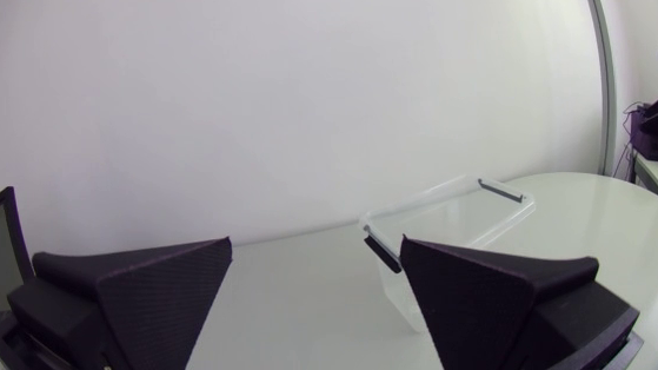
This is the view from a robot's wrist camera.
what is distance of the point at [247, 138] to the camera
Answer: approximately 68.8 centimeters
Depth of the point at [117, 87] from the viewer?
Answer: approximately 58.2 centimeters
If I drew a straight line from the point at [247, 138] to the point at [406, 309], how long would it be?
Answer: approximately 56.5 centimeters
